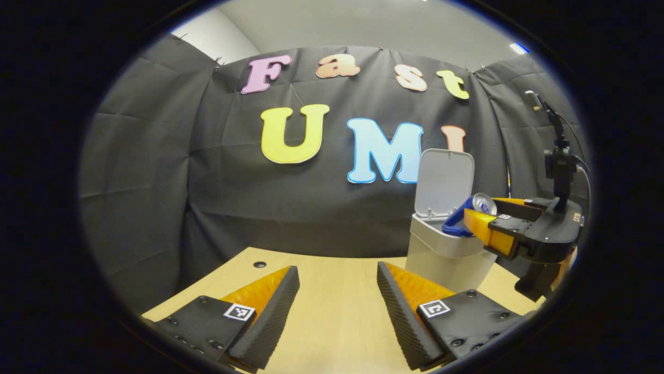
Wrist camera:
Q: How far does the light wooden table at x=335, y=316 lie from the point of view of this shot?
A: 14.0 inches
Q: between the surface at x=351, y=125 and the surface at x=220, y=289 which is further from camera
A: the surface at x=351, y=125
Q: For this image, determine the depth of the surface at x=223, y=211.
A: 31.1 inches
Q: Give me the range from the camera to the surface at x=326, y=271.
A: 24.5 inches
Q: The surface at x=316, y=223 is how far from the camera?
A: 29.7 inches
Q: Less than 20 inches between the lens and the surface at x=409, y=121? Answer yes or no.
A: no
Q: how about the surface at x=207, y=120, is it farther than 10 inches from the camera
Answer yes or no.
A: yes
